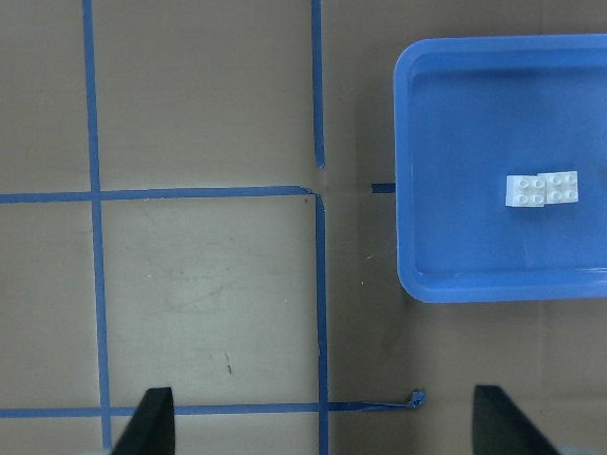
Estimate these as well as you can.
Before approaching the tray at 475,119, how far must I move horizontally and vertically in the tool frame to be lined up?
Move the gripper 184 millimeters to the right and 118 millimeters up.

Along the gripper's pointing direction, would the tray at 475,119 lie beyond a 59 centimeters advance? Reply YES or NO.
NO

